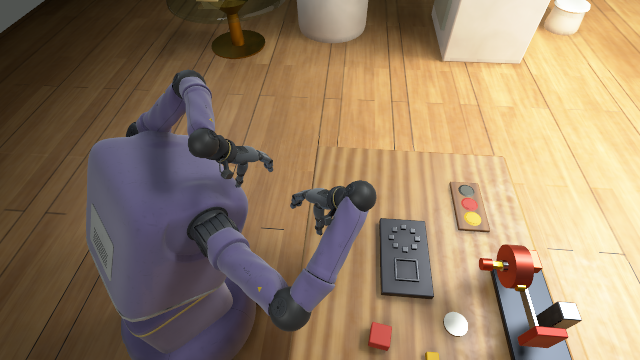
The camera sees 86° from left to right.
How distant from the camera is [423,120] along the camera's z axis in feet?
8.183

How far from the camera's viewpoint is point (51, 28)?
11.354 ft

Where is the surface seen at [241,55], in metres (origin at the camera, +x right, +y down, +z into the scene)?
(-0.703, -1.114, 3.058)

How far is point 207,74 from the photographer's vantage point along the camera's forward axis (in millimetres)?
2906

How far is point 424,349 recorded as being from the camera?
848 millimetres

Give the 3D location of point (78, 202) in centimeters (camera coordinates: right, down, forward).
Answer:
(-146.3, 13.6, 207.0)

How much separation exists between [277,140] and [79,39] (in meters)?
2.486

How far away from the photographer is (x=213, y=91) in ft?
9.033

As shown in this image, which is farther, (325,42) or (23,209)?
(325,42)

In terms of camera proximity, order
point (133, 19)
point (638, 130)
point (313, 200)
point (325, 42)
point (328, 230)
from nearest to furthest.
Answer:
point (328, 230) < point (313, 200) < point (638, 130) < point (325, 42) < point (133, 19)

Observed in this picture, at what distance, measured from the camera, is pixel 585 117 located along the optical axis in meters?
2.489

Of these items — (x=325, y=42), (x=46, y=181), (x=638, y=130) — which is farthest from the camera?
(x=325, y=42)

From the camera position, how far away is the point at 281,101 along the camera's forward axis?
2.659 meters

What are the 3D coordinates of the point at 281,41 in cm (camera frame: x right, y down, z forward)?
(-36.4, -131.0, 323.2)

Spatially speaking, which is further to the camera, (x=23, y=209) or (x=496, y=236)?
(x=23, y=209)

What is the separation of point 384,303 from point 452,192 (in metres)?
0.452

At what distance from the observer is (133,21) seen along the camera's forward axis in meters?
3.530

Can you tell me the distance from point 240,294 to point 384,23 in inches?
117.97

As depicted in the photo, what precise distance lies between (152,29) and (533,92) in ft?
11.569

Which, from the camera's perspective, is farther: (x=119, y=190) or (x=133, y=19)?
(x=133, y=19)

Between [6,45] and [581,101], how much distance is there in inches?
199.76

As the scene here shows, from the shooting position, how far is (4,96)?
2.753 meters

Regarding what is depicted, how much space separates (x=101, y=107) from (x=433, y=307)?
9.158 feet
